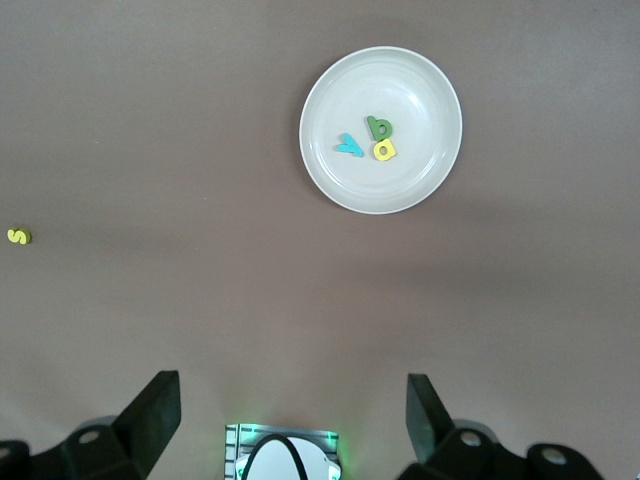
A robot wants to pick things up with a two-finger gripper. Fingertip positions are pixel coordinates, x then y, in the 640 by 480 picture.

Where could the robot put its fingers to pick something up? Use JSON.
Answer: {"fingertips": [[304, 173], [364, 139]]}

